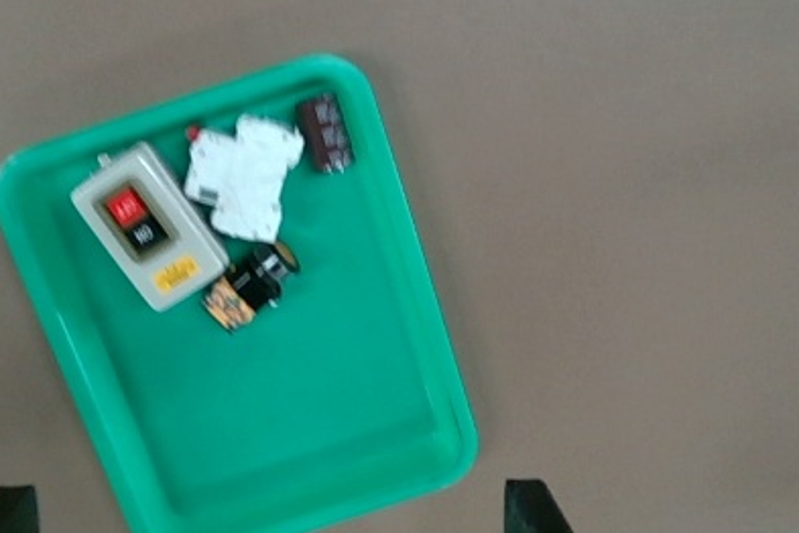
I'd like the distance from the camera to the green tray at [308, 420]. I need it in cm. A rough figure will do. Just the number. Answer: 60
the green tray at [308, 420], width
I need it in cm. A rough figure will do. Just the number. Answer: 27
